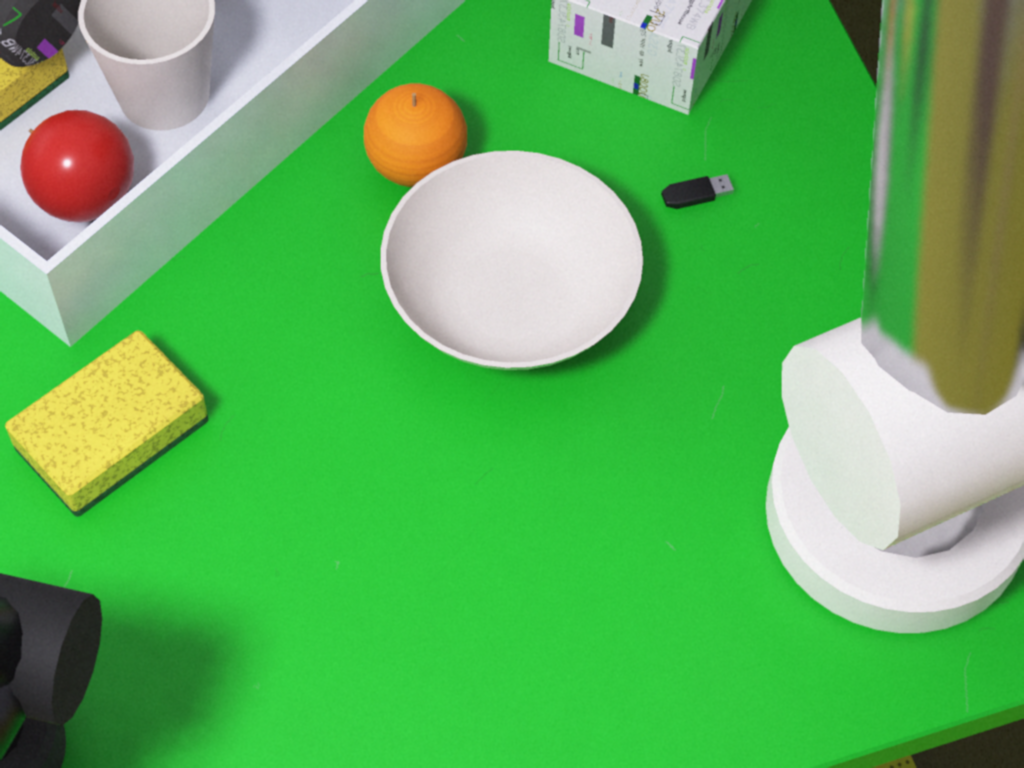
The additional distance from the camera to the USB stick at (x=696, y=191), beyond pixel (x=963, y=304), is thirty-two centimetres.
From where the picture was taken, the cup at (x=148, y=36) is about one hundred twenty-three centimetres away.
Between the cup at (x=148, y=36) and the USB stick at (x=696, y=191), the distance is thirty-five centimetres.
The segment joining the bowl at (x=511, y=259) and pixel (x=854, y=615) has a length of twenty-nine centimetres.
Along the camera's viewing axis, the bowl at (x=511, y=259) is one hundred eighteen centimetres out.
